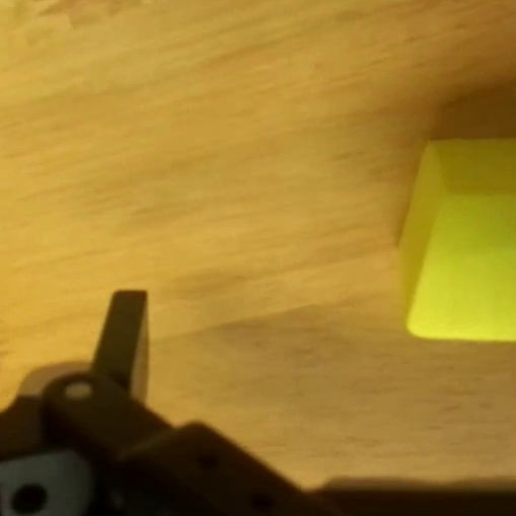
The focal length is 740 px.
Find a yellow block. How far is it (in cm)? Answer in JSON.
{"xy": [515, 207], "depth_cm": 12.8}
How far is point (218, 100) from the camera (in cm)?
16.2
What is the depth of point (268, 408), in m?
0.192
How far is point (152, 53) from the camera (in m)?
0.160
